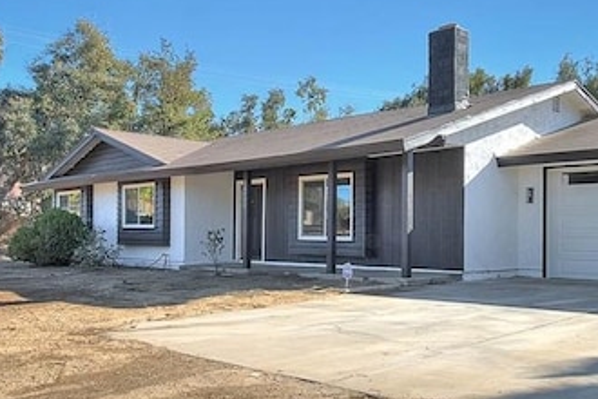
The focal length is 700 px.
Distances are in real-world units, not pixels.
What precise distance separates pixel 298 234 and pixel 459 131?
517 centimetres

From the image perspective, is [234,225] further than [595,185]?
Yes

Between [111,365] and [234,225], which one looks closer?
[111,365]

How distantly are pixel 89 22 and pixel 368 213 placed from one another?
24789 millimetres

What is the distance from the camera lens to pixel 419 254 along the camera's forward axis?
46.0ft

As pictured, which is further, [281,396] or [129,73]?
[129,73]

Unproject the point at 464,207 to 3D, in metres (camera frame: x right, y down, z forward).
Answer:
(3.18, 0.16, 13.11)

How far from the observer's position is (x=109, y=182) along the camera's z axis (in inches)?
819

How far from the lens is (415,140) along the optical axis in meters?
12.2

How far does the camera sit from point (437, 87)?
606 inches

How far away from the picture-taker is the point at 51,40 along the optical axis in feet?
115

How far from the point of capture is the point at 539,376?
17.9 ft

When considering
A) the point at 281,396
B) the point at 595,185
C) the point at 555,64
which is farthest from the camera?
the point at 555,64

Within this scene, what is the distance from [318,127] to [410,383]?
1448cm

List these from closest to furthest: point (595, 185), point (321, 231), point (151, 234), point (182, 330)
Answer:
1. point (182, 330)
2. point (595, 185)
3. point (321, 231)
4. point (151, 234)

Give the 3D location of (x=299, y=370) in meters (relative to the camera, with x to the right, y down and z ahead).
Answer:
(0.02, 1.44, 5.97)

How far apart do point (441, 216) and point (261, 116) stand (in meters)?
31.2

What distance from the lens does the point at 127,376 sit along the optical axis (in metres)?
6.00

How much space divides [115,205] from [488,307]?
14.0 m

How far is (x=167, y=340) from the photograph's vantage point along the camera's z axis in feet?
25.3

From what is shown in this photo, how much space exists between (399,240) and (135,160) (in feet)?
28.8

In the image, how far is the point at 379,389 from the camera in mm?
5267

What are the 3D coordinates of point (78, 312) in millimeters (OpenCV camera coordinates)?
(-2989, 1553, 10109)
